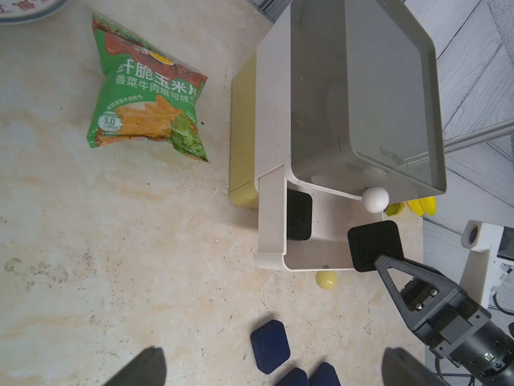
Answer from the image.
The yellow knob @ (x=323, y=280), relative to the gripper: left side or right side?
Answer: Right
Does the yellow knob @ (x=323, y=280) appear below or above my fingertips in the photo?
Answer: Above
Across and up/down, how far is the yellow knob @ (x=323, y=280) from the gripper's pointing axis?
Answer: Right 2.9 in, down 4.6 in
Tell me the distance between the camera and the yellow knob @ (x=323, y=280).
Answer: 12.2 in
